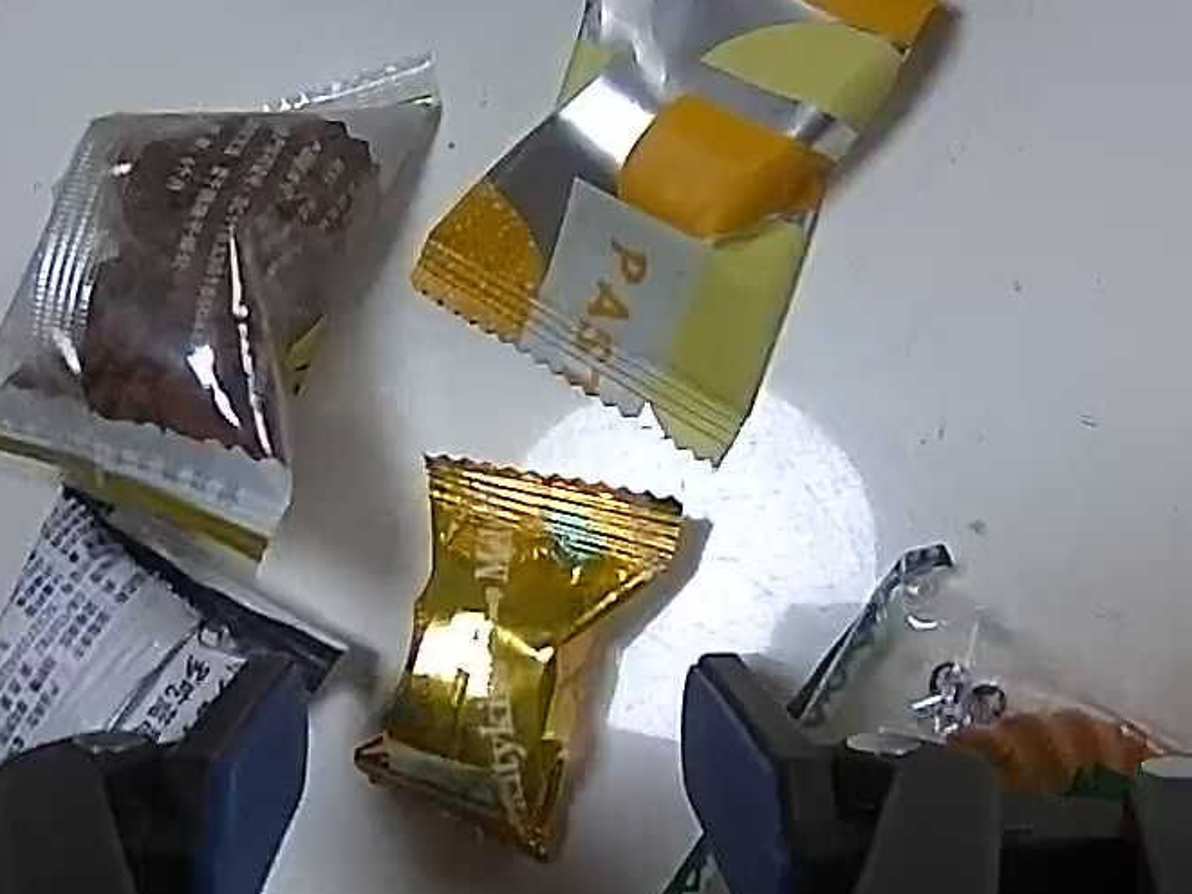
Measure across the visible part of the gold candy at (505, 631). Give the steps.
Actual size ≈ 4.7 cm
Opposite edges: (429, 795), (576, 479)
Size in pixels = sqrt((576 - 429)^2 + (795 - 479)^2) = 349 px
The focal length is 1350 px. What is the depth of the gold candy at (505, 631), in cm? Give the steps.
Depth = focal length * actual size / size in pixels = 1350 * 4.7 / 349 = 18.2 cm
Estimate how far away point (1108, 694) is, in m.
0.157
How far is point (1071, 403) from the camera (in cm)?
16.7
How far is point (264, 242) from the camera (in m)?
0.175
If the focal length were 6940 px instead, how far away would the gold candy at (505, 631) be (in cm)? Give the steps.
Depth = focal length * actual size / size in pixels = 6940 * 4.7 / 349 = 93.5 cm
